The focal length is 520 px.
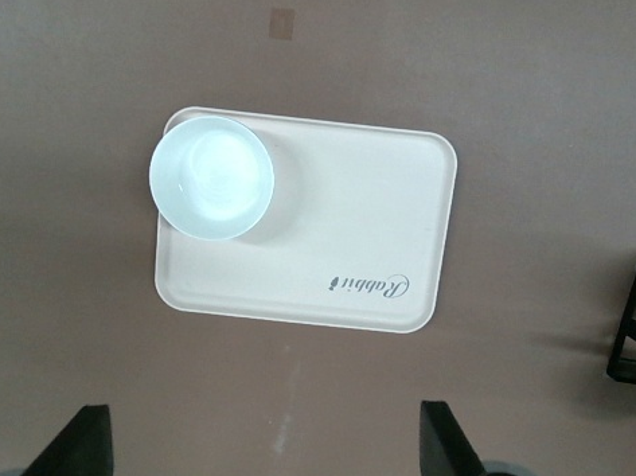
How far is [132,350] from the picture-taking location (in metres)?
0.591

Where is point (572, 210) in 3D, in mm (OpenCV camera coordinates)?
(274, -30, 568)

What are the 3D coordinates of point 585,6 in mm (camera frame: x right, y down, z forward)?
(270, -234, 521)

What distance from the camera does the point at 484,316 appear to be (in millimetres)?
593

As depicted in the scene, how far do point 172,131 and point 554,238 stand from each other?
0.418 metres

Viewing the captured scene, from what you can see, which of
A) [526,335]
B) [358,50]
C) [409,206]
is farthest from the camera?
[526,335]

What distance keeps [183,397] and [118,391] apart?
0.246 ft

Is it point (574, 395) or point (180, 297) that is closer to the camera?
point (180, 297)

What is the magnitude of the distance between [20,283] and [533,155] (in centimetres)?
57.6

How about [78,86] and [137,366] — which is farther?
[137,366]

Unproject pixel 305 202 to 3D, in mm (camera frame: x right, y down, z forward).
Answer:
(-13, -38, 557)

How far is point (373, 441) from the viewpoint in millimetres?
624

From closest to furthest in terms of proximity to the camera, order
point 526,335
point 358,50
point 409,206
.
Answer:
1. point 358,50
2. point 409,206
3. point 526,335

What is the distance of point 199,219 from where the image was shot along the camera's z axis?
20.81 inches

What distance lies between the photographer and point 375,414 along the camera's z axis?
61.6cm

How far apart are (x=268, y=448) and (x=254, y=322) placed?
0.520ft

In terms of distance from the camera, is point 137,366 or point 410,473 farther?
point 410,473

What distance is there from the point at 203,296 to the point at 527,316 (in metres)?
0.363

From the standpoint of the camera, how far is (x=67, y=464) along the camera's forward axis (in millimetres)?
122

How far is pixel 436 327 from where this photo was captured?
594mm

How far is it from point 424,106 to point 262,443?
1.391 feet

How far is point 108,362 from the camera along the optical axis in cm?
59.3

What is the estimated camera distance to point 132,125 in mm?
535
